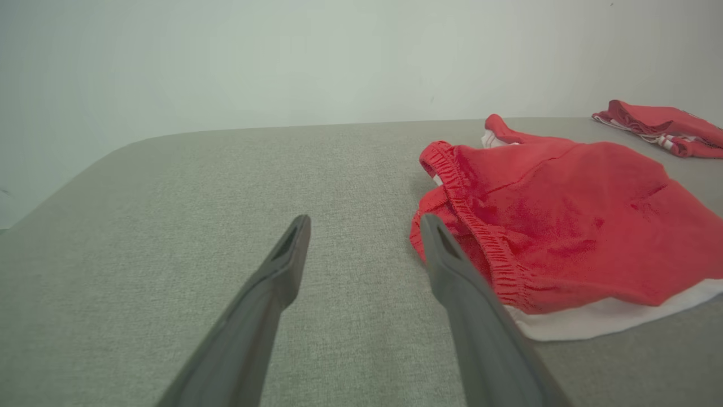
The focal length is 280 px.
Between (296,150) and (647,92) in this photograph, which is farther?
(647,92)

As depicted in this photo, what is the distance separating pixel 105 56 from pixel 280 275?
2.404 feet

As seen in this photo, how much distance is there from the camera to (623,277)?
0.600ft

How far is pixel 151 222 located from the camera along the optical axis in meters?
0.257

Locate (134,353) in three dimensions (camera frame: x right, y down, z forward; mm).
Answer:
(-145, 88, 168)

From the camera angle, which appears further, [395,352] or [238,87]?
[238,87]

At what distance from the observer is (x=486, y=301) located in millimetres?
72

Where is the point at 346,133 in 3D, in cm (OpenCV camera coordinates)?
(-2.3, -12.7, 42.5)

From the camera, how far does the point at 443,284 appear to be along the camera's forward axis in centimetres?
8.7

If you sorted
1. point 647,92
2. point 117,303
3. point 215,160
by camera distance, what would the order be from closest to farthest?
1. point 117,303
2. point 215,160
3. point 647,92

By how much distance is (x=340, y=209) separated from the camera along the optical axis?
0.266m

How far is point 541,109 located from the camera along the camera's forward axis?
2.286 ft

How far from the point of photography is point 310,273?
8.45 inches

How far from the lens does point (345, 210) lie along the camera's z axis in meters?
0.266

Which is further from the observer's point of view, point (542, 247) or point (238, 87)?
point (238, 87)

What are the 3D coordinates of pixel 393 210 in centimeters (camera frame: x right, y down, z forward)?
(3.1, -0.4, 26.4)

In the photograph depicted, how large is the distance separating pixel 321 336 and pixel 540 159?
0.221 metres

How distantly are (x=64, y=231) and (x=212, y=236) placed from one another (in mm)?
162

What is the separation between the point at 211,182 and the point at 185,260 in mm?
113

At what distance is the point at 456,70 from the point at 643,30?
1.554 feet

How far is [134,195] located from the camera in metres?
0.295

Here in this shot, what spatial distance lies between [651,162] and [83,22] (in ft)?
2.889

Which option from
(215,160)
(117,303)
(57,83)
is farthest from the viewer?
(57,83)
